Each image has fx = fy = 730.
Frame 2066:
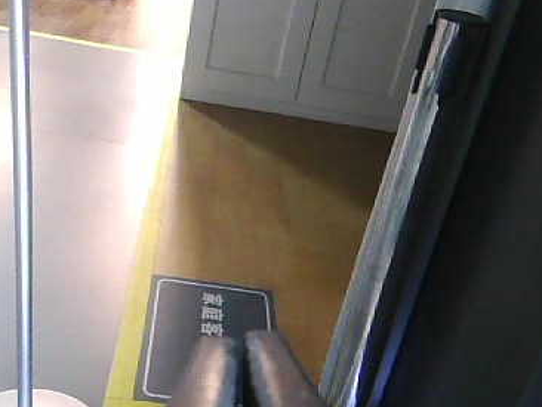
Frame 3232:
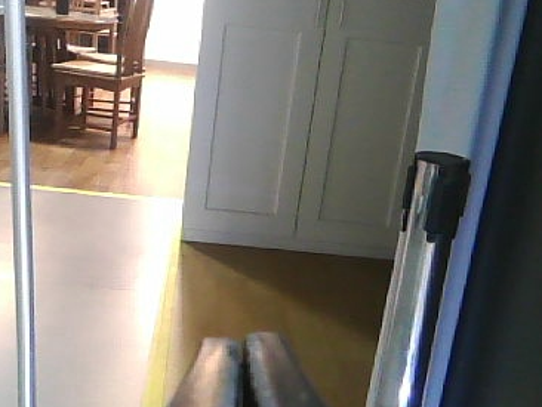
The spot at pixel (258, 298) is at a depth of 2.7m.
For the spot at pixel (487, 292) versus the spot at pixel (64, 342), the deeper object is the spot at pixel (64, 342).
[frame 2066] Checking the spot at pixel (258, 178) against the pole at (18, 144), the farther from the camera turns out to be the spot at pixel (258, 178).
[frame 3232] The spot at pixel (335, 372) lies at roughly 2.3m from the camera.
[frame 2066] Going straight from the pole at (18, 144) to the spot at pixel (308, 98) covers 2.3m.
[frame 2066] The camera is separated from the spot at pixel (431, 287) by 1.1m.
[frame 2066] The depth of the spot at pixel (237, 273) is 2.0m.
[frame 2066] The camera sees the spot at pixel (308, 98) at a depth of 3.2m.
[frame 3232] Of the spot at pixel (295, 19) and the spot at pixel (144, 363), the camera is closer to the spot at pixel (144, 363).
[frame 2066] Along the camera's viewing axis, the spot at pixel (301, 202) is 2.5m out.
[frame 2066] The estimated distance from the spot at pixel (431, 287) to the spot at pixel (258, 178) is 1.6m.
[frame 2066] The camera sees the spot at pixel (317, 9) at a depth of 3.0m.
